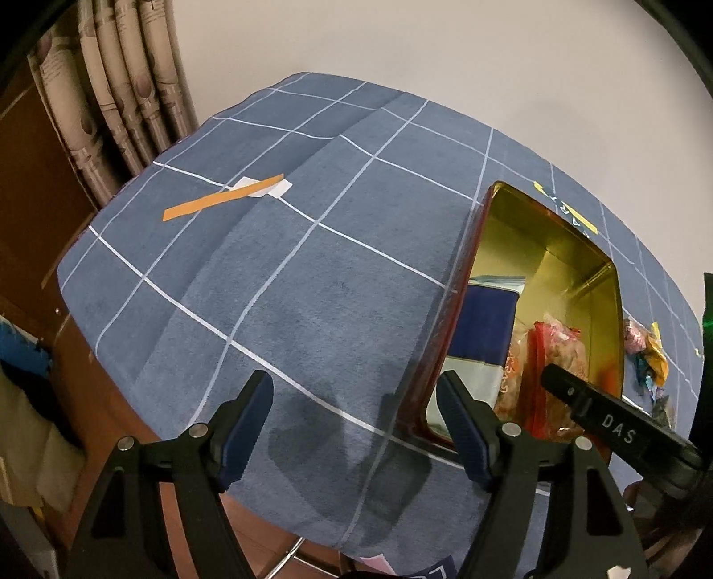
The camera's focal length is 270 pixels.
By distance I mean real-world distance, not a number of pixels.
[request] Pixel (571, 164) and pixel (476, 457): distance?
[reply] 0.524 m.
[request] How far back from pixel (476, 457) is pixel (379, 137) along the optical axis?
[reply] 0.235 m.
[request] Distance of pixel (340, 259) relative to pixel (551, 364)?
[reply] 0.179 m.
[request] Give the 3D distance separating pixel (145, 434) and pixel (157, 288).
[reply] 0.122 m.
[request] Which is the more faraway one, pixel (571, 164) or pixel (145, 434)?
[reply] Pixel (571, 164).
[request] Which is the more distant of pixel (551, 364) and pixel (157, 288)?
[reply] Pixel (157, 288).
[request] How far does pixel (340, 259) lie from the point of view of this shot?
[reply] 0.216 m.
